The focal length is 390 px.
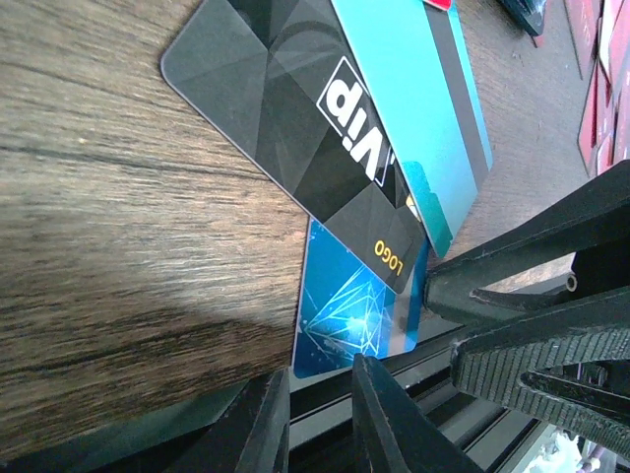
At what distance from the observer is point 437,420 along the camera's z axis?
14.6cm

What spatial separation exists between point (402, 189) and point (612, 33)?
283 mm

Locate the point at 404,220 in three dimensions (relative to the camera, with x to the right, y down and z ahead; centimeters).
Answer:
(2.4, -0.6, 11.1)

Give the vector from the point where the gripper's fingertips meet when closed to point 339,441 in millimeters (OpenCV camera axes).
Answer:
(5, 27, 21)

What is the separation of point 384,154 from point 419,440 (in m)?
0.068

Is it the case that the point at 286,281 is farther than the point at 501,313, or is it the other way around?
the point at 501,313

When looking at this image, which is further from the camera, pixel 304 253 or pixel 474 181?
pixel 474 181

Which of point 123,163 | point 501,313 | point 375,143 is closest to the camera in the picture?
point 123,163

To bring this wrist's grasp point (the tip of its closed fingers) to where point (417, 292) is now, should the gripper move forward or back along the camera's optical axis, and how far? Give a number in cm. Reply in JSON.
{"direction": "forward", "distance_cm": 2.6}

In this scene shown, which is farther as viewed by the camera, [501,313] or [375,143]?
[501,313]

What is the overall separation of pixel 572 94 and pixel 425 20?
0.560ft

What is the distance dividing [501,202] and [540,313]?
0.085 metres

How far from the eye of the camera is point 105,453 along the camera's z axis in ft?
0.202

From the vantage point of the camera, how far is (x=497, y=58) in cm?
14.7

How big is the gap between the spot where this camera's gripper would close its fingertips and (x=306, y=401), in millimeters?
15

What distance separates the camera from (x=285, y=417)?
0.088 metres

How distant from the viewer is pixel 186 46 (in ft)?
0.201

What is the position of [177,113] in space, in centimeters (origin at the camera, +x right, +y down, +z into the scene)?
(-2.3, -2.0, 6.2)

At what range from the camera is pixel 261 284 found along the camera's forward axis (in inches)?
3.07

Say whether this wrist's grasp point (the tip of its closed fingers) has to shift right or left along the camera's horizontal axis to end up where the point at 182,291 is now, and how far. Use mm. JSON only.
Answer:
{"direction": "left", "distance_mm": 24}

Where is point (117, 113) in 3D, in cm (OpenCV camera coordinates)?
(-2.9, -1.8, 5.6)

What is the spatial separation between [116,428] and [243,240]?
0.037 meters

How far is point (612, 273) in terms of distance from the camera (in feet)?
0.399

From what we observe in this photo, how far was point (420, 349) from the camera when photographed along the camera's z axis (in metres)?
0.148

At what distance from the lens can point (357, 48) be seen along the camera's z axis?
89mm

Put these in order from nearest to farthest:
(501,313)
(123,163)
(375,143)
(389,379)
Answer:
(123,163) → (389,379) → (375,143) → (501,313)
